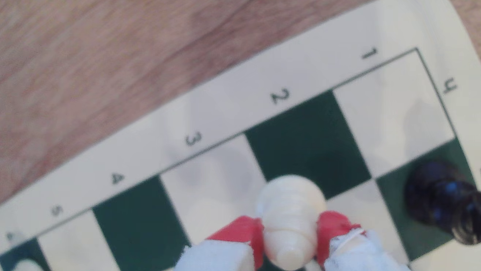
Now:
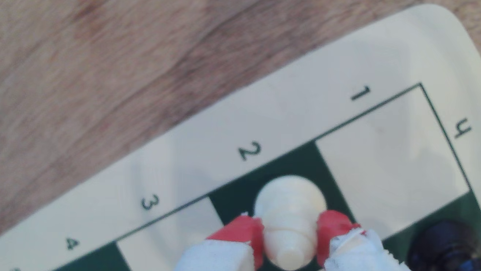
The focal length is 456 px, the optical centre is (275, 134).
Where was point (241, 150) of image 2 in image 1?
[273, 96]
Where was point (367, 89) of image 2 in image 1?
[375, 50]
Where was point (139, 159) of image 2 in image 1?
[186, 101]
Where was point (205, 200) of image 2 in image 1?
[241, 137]
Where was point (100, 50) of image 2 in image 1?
[153, 11]
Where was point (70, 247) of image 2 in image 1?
[115, 182]
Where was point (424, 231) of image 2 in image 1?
[418, 167]
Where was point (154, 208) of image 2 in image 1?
[196, 143]
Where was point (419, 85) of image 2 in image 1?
[415, 50]
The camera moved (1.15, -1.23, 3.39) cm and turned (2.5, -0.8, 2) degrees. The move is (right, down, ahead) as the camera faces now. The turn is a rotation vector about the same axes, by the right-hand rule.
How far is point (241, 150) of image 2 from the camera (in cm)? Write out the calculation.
Match in image 1: (273, 96)
Lens distortion: small
Corrected for the turn = (273, 96) rotated by (-2.5, 0.8, -2) degrees = (278, 116)
Disparity in x = 278 - 241 = 37 px
Pixels from centre = 278 - 275 = 3 px
Depth = (focal length * move right - pixels from centre * move ahead) / disparity = (456 * 1.15 - 3 * 3.39) / 37 = (524.4 - 10.17) / 37 = 514.23 / 37 = 13.9 cm
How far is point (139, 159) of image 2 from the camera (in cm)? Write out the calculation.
Match in image 1: (186, 101)
Lens distortion: too large to triangulate
Estimated depth ~ 14.3 cm
